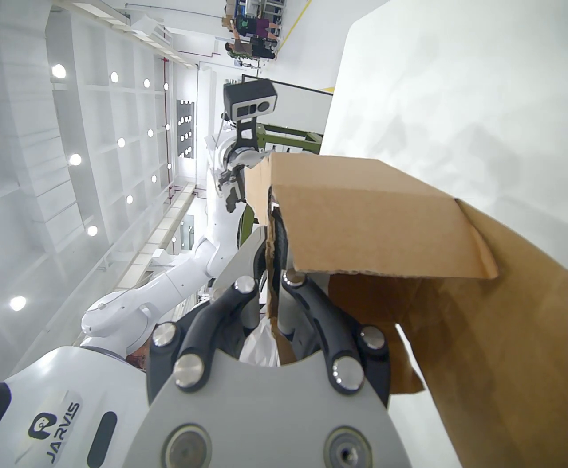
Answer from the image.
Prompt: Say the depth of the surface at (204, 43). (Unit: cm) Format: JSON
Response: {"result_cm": 570.0}

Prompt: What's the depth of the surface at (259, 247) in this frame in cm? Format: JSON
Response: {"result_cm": 10.9}

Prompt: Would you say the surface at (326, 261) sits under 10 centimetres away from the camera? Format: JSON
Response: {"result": true}

